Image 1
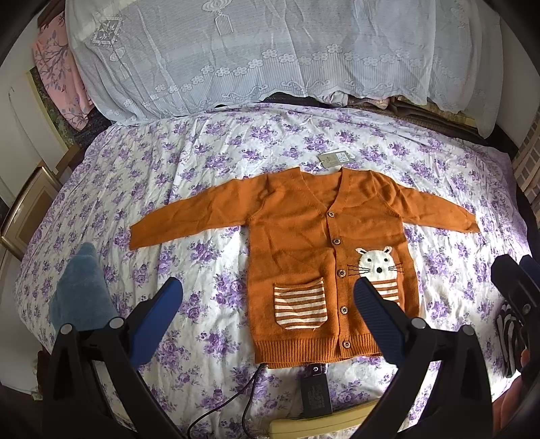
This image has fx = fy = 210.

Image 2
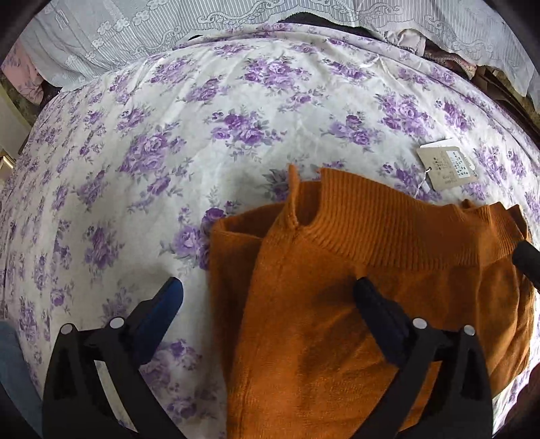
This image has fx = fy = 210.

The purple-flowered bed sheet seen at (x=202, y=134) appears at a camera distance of 6 inches.
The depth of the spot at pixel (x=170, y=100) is 7 inches.
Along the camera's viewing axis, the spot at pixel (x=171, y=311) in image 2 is 4 inches out.
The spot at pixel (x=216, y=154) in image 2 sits 6 inches from the camera.
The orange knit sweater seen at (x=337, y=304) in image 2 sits 4 inches from the camera.
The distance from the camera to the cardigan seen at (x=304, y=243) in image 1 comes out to 14 inches.
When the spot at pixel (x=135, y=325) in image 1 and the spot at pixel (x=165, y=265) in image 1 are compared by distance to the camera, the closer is the spot at pixel (x=135, y=325) in image 1.
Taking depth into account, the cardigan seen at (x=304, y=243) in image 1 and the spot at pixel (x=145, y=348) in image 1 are 13 inches apart.
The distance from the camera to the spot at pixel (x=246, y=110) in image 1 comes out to 26 inches.
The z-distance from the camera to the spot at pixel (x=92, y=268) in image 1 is 13 inches.
